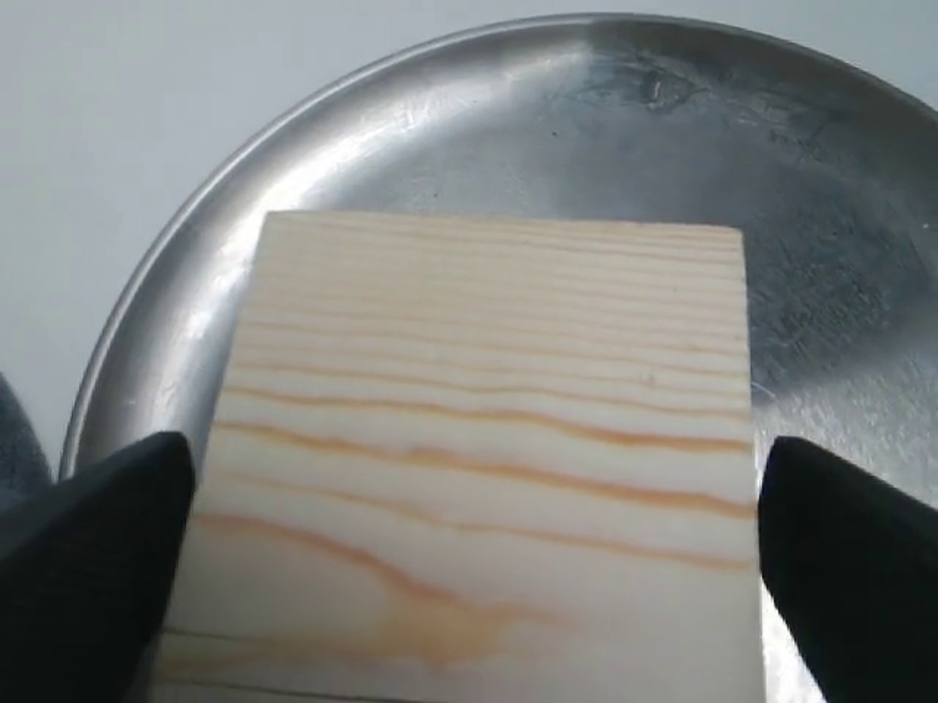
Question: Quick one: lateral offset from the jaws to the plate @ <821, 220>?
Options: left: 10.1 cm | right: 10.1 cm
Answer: right: 10.1 cm

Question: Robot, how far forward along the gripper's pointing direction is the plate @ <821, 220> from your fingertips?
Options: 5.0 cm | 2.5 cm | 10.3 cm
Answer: 10.3 cm

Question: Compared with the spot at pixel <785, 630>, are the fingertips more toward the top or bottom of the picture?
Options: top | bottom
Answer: top

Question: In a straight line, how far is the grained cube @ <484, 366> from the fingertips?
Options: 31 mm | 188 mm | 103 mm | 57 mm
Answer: 31 mm

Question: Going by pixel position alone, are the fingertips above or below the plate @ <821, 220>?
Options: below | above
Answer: below

